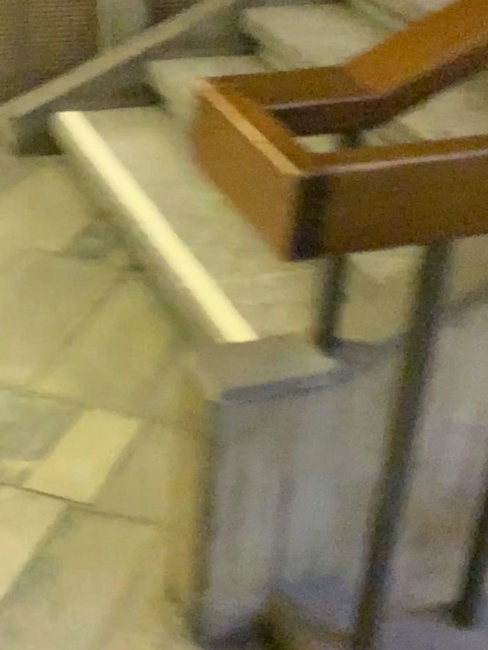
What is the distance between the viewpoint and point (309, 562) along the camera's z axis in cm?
182

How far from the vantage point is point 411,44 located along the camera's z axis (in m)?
1.46

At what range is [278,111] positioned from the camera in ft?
4.54

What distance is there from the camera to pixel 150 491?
2.13 metres

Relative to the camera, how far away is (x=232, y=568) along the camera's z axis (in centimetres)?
177

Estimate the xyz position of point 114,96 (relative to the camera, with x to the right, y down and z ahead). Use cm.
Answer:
(-43, -75, 361)

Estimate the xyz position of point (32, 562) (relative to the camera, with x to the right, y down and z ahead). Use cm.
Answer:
(-38, 42, 196)

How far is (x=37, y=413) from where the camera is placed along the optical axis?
7.65ft

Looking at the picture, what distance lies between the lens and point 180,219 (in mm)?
2871

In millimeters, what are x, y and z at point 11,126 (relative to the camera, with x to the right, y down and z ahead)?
(-754, -643, 3564)

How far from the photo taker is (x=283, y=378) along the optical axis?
1616mm

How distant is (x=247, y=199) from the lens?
1.41m
